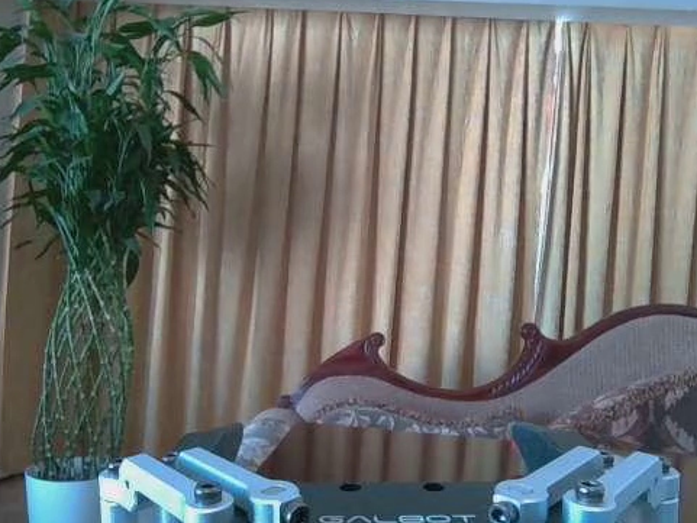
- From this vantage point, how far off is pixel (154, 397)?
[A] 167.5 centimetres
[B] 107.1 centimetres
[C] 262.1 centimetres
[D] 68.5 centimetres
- [C]
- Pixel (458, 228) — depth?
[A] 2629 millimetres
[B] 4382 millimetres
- [A]
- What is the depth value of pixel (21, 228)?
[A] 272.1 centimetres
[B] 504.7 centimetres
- [A]
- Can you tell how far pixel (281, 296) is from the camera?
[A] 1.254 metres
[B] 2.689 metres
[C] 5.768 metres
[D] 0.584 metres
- [B]
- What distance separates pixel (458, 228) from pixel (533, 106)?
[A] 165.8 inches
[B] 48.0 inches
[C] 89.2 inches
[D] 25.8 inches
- [D]
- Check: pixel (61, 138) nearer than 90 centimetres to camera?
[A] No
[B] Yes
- [A]
